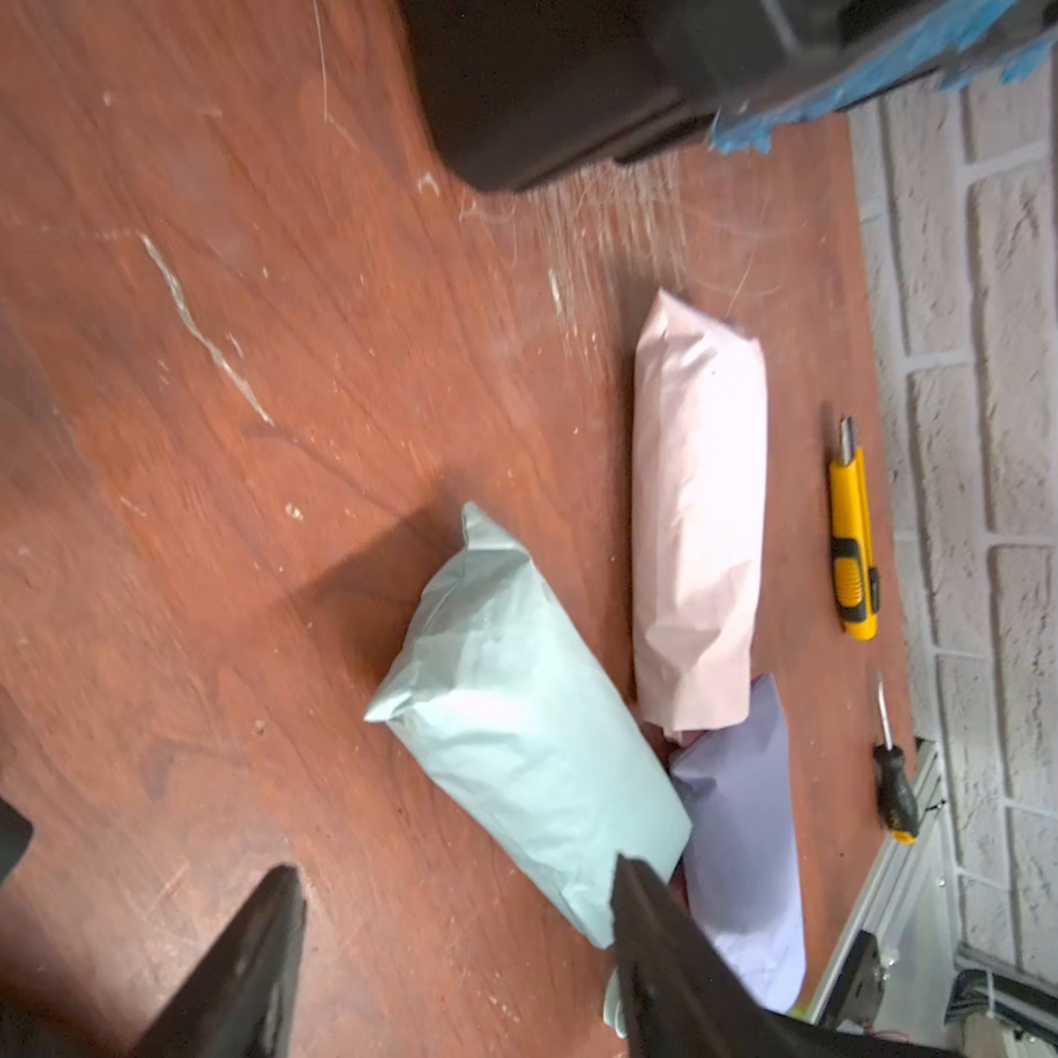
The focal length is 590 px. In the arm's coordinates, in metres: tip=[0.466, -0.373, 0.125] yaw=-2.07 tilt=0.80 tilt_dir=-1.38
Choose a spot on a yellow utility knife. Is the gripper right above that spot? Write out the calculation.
Yellow utility knife: at (850, 501)
Spot straight below the gripper: (250, 733)
Gap right in the picture: about 0.402 m
Gap up in the picture: about 0.079 m
Picture right, in the arm's axes = (cos(yaw), sin(yaw)) = (cos(-2.07), sin(-2.07)) = (-0.479, -0.878)
Picture up, in the arm's axes = (-sin(yaw), cos(yaw)) = (0.878, -0.479)
Move = gap right * picture right + gap up * picture up = 0.402 * (-0.479, -0.878) + 0.079 * (0.878, -0.479) = (-0.123, -0.391) m
New position = tip + move = (0.466, -0.373) + (-0.123, -0.391) = (0.343, -0.764) m
Length of the move = sqrt((-0.123)^2 + (-0.391)^2) = 0.410 m
Lined up (within 0.02 m)? 0.410 >= 0.02, so no
